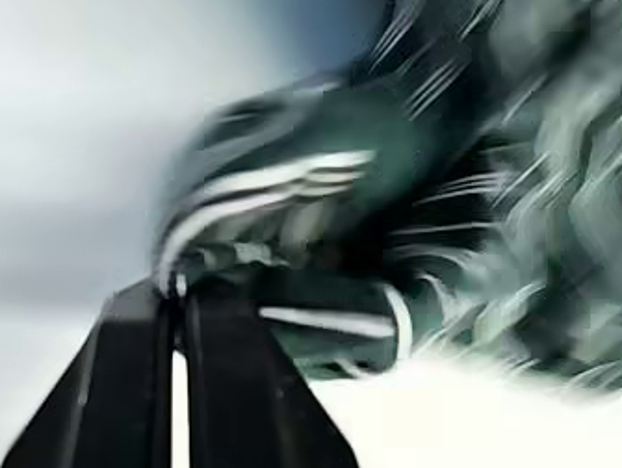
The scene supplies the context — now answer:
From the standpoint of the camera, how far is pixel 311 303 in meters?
0.098

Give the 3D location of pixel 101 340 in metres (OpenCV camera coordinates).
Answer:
(-0.026, 0.014, 0.068)

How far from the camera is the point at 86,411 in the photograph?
6.0 centimetres

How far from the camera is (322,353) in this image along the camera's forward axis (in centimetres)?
10.1

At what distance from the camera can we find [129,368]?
65 mm

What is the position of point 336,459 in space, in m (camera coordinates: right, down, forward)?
(0.003, 0.024, 0.062)

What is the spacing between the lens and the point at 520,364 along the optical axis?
0.764 feet

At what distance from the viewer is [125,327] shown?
0.234 feet

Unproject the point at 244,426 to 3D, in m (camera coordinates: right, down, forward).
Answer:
(-0.007, 0.021, 0.062)

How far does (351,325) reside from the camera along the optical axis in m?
0.101

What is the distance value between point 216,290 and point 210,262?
0.034ft

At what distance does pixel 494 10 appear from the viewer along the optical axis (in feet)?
0.626

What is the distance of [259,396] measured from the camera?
2.57 inches
